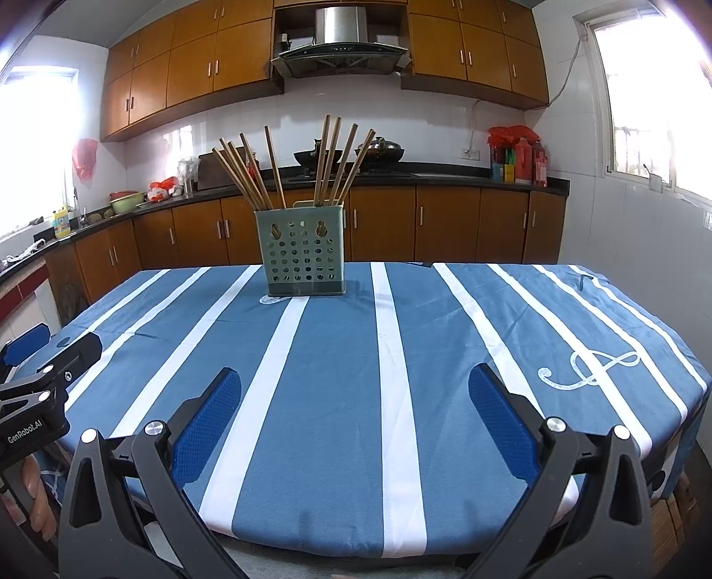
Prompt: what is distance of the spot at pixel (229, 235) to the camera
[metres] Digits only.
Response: 1.50

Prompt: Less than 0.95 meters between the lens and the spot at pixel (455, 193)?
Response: no

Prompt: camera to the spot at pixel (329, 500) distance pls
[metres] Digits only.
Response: 0.15

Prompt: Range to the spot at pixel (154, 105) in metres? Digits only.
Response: 1.24

